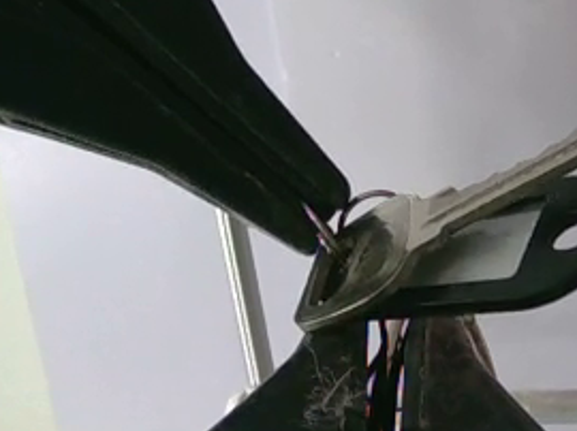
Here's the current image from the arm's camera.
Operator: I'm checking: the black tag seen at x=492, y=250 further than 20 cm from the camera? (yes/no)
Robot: No.
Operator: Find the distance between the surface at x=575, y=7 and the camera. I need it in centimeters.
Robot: 66.3 cm, roughly.
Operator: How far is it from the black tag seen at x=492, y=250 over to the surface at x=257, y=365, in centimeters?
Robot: Straight line: 49.3 cm.
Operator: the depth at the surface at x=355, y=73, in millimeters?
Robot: Roughly 754 mm from the viewpoint.
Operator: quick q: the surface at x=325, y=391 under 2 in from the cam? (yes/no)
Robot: No.
